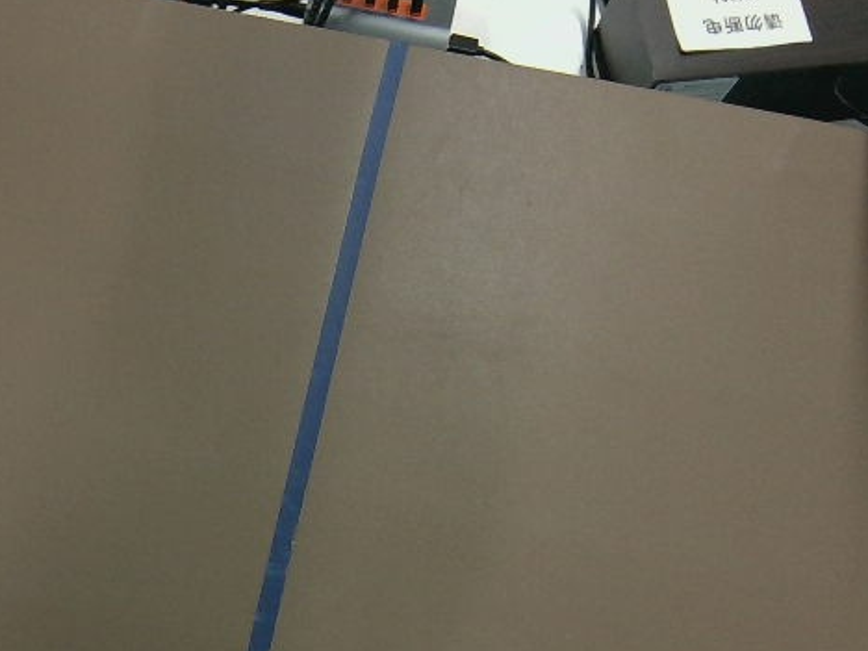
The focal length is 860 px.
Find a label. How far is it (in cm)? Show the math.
Pixel: (724, 13)
Opposite edges: (672, 17), (801, 6)
Apparent size = sqrt((801 - 672)^2 + (17 - 6)^2) = 129 px
Real size ≈ 7.9 cm
Depth = focal length * real size / apparent size = 860 * 7.9 / 129 = 52.7 cm
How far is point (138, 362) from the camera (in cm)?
41.7
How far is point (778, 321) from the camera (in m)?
0.42
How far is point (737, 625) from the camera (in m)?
0.39
